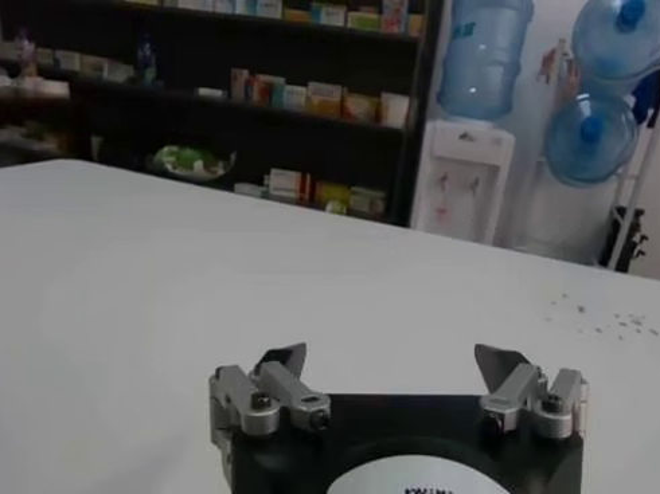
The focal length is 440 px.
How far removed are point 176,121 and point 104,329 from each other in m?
1.971

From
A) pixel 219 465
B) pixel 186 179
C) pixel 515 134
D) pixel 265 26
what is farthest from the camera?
pixel 186 179

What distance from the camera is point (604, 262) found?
1.603 metres

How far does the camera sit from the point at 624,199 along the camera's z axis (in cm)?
161.5

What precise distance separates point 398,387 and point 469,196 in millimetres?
1286

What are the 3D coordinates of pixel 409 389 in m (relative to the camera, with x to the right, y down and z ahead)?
(0.057, 0.103, 0.311)

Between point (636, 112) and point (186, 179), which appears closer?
point (636, 112)

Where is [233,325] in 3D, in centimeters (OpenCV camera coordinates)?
(-7.9, 6.5, 37.2)

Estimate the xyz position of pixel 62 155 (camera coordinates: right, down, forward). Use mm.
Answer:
(-1285, -445, 2246)

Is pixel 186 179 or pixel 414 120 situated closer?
pixel 414 120

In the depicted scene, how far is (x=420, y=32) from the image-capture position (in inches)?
60.20

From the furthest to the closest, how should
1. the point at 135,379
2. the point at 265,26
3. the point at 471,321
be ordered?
the point at 265,26, the point at 471,321, the point at 135,379

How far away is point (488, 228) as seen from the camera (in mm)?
1495

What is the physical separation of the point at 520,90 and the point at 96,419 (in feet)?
5.382

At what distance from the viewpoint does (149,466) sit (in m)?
0.240

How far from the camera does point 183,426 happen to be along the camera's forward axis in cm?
26.8

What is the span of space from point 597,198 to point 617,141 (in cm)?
50.1

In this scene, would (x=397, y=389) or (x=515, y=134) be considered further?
(x=515, y=134)

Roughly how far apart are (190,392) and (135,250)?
9.95 inches

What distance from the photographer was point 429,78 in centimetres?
167.7

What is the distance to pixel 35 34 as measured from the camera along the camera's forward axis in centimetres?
225.5

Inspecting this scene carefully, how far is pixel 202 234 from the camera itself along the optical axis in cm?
55.7

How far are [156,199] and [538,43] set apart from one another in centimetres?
146.8
